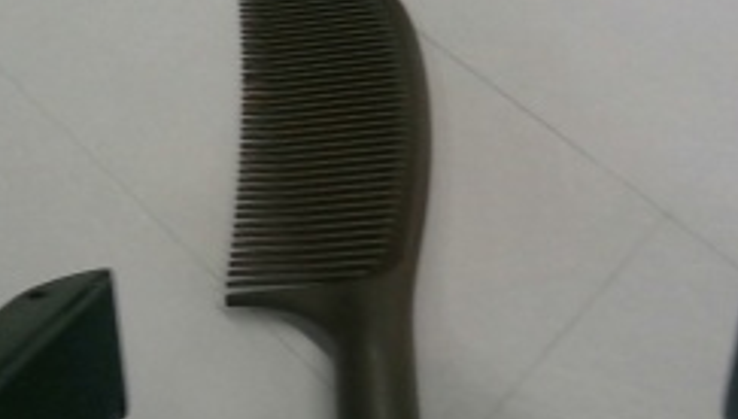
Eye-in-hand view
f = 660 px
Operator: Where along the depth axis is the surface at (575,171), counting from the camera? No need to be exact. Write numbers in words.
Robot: eighteen centimetres
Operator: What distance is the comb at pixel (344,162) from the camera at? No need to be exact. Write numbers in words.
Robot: eighteen centimetres
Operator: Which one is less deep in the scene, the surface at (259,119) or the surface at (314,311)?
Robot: the surface at (314,311)
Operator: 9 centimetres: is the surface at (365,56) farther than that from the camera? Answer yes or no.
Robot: yes
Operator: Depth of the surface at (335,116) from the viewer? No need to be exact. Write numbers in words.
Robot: eighteen centimetres
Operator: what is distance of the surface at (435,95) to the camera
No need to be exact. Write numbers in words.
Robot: nineteen centimetres
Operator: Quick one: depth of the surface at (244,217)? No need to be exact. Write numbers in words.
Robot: eighteen centimetres
